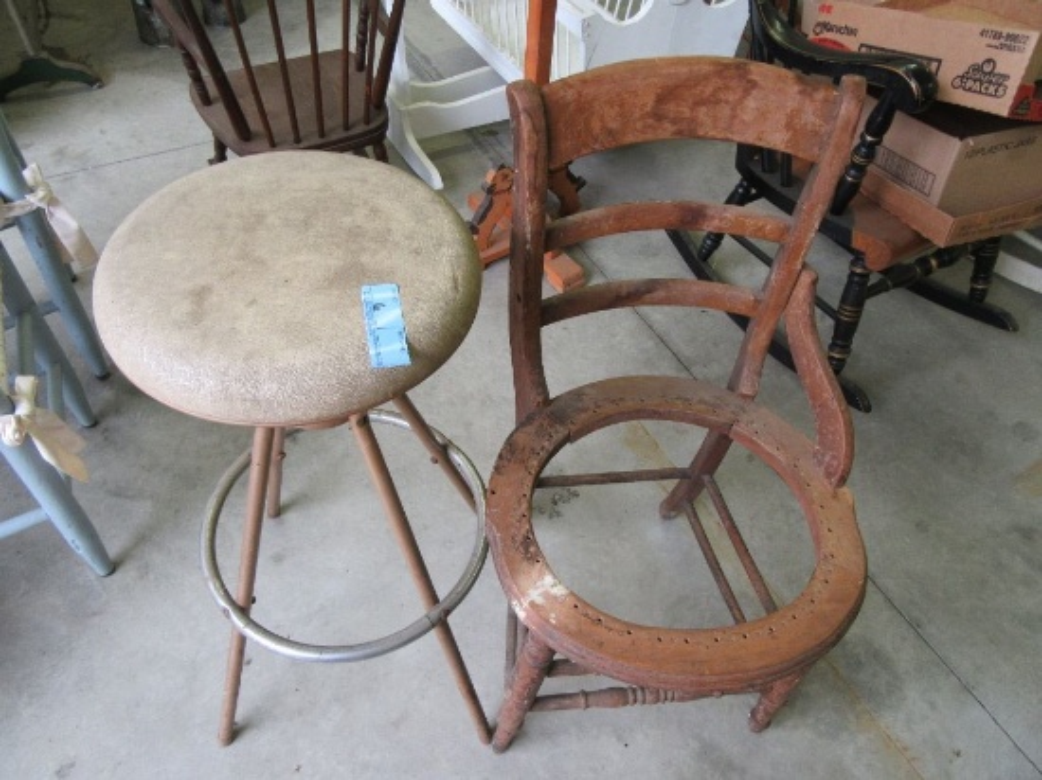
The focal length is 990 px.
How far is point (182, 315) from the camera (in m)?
0.954
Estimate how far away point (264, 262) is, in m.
1.000
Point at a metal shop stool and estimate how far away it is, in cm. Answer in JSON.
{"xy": [300, 345], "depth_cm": 93.4}
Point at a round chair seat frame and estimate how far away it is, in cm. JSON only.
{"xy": [662, 646], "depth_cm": 104.1}
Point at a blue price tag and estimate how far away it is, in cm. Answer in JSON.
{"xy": [385, 326], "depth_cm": 94.8}
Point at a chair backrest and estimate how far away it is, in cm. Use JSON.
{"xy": [675, 118], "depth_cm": 116.1}
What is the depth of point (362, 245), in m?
1.027
